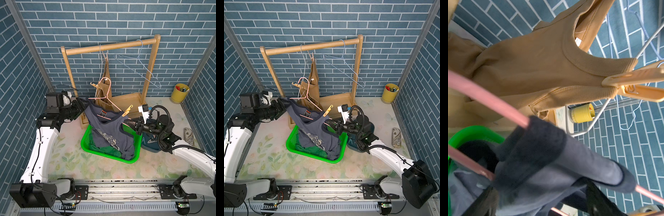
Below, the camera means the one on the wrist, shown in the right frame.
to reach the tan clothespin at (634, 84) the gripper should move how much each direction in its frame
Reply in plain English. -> The move is 8.9 centimetres right, 6.1 centimetres up and 5.3 centimetres forward.
